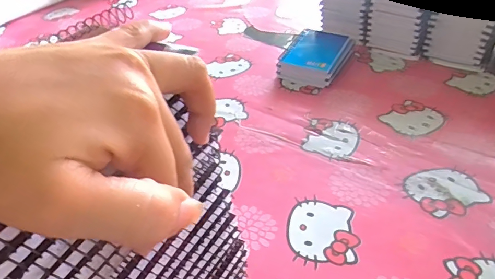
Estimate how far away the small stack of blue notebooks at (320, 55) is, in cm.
70.7
